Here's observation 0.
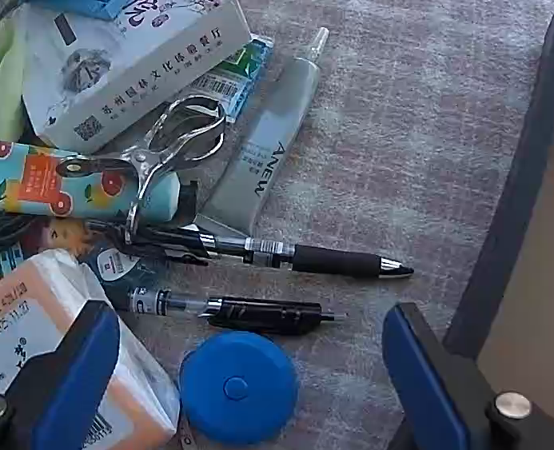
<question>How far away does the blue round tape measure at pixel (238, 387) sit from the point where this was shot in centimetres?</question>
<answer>19.6 centimeters</answer>
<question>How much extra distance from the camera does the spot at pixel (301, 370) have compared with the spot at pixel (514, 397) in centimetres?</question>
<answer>12.9 centimeters</answer>
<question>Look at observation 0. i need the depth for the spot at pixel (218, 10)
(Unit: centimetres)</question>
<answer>21.9 centimeters</answer>
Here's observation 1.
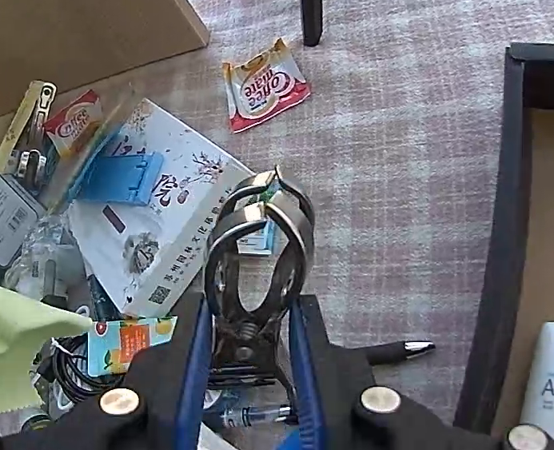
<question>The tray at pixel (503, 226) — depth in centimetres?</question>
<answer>20.9 centimeters</answer>
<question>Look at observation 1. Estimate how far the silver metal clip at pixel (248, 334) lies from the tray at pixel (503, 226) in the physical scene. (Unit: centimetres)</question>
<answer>14.4 centimeters</answer>
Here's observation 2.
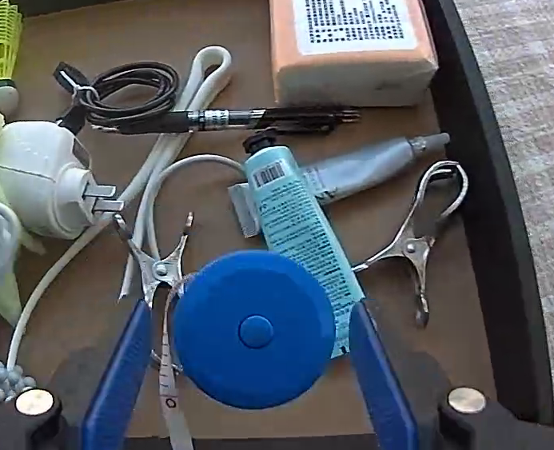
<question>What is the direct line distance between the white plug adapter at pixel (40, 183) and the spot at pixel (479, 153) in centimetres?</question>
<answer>21.2 centimeters</answer>
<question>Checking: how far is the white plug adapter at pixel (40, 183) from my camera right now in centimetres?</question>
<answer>21.3 centimeters</answer>
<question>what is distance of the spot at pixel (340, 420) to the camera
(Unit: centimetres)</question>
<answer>22.5 centimeters</answer>
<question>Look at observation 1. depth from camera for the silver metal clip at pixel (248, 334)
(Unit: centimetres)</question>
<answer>11.9 centimeters</answer>
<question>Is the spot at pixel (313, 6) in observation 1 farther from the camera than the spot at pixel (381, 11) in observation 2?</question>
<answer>Yes</answer>
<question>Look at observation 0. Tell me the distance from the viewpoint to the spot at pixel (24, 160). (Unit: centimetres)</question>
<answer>21.9 centimeters</answer>
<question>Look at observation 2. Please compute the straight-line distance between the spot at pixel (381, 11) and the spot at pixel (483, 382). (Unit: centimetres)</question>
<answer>20.1 centimeters</answer>
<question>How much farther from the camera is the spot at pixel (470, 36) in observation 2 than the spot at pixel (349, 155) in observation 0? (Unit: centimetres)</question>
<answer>6.1 centimeters</answer>
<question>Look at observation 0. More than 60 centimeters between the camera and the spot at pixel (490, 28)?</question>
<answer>No</answer>
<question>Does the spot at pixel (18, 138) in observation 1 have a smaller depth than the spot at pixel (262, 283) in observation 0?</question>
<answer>No</answer>
